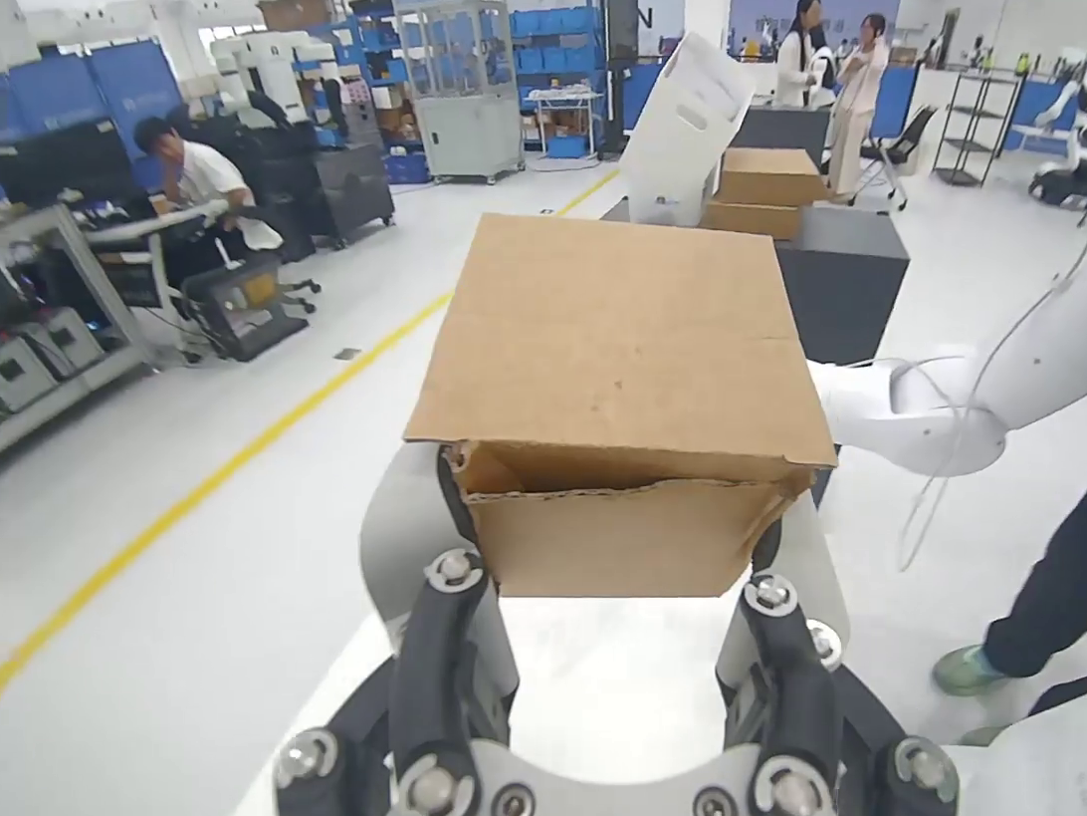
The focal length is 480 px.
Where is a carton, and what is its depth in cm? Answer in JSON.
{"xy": [618, 392], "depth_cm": 9.1}
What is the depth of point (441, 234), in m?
4.158
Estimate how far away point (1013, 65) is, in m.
4.914
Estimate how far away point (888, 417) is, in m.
0.463
